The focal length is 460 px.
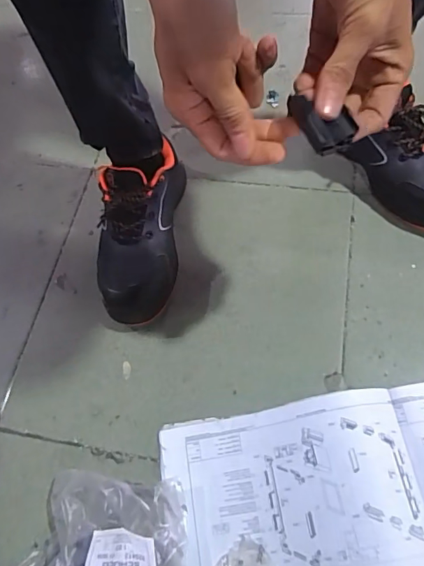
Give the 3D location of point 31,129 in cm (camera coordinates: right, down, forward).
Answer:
(-30.3, -25.7, 76.6)

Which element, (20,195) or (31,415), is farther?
(20,195)

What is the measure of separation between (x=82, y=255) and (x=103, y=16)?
31.3cm

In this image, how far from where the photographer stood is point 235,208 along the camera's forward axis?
2.157ft

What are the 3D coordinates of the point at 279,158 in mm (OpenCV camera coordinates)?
(47, -86, 315)

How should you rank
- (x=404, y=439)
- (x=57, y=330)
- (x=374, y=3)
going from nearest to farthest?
1. (x=374, y=3)
2. (x=404, y=439)
3. (x=57, y=330)

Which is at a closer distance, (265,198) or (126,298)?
(126,298)

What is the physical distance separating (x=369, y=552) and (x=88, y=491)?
274 millimetres

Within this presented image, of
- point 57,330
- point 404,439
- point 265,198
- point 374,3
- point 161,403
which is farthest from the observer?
point 265,198

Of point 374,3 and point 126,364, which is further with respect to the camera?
point 126,364

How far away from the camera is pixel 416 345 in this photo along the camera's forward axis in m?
0.538

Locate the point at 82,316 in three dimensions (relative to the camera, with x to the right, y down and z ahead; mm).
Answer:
(-170, 43, 600)

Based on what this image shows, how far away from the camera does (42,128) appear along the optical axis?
0.760 metres

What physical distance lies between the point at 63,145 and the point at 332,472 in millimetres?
613

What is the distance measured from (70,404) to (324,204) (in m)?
0.427

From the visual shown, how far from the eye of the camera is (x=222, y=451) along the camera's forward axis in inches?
19.67

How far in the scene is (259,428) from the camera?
0.499 m

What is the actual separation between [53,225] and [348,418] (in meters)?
0.480

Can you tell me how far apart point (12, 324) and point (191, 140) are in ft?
1.295

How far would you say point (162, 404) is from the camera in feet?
1.763

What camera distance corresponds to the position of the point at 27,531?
48.2cm

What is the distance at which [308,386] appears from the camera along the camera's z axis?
0.529 m

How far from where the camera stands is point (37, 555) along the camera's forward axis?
464 mm
